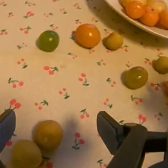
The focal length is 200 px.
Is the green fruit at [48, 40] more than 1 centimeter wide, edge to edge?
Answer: yes
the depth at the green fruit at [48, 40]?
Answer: 25 centimeters
